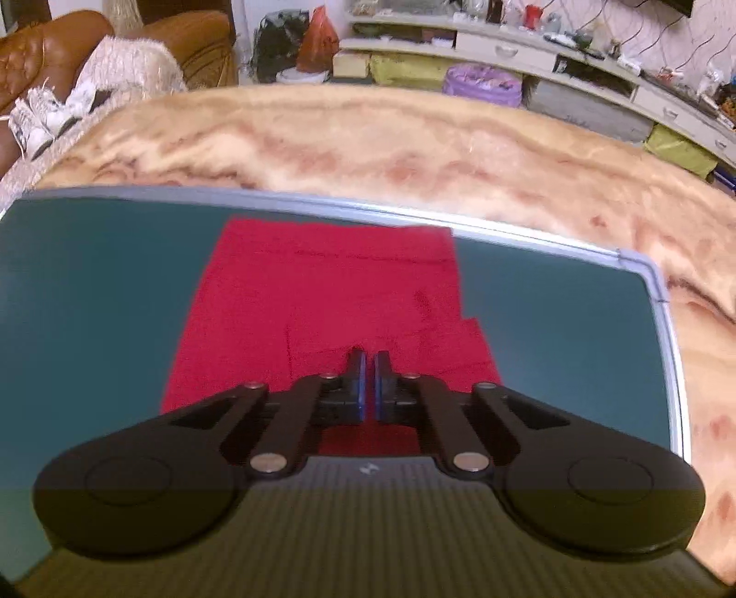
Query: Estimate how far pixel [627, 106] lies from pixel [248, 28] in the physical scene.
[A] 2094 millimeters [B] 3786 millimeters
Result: [A]
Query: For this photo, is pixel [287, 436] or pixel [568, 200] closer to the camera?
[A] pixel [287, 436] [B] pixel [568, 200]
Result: [A]
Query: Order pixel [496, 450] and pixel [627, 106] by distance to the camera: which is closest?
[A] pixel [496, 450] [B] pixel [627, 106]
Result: [A]
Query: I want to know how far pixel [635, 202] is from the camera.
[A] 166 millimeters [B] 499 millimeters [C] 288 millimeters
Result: [C]
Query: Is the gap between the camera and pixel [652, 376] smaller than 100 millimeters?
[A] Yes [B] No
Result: [B]
